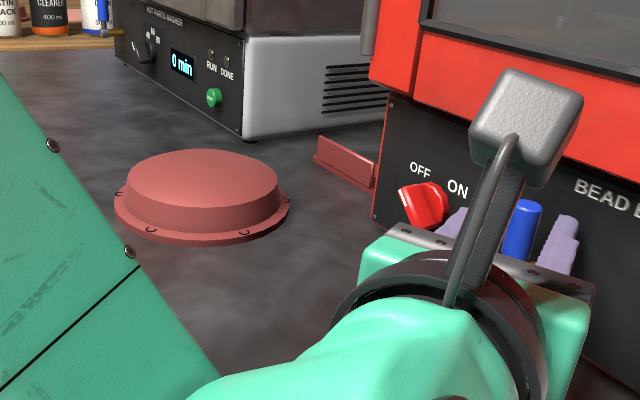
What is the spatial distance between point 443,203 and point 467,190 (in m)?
0.020

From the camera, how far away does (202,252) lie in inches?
16.91

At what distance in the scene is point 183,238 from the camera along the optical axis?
43.3 centimetres

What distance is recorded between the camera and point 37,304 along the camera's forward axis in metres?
0.129

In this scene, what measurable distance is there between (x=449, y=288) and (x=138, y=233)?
335mm

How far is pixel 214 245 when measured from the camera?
0.438 m

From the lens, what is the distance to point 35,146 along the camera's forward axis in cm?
14.1

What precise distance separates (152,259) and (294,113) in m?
0.300

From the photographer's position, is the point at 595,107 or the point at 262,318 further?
the point at 262,318

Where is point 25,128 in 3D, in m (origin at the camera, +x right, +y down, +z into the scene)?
(-0.072, -0.018, 0.140)

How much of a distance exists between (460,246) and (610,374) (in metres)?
0.225

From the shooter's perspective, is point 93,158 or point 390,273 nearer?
point 390,273

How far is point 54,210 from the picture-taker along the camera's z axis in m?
0.139

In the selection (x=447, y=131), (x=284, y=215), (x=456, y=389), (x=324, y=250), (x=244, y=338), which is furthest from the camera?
(x=284, y=215)

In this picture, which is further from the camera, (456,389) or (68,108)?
(68,108)

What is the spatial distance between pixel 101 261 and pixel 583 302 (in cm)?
15.8

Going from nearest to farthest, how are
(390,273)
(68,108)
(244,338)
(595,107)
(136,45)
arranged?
1. (390,273)
2. (595,107)
3. (244,338)
4. (68,108)
5. (136,45)

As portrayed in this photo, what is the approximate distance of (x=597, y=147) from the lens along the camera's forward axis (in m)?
0.289

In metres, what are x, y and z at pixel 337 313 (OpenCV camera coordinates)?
(0.006, 0.037, 0.188)

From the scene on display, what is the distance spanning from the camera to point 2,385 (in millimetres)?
118

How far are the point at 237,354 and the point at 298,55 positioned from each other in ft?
1.287

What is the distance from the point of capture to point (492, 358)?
150mm

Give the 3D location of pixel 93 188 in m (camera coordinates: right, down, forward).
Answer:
(-0.203, -0.010, 0.512)
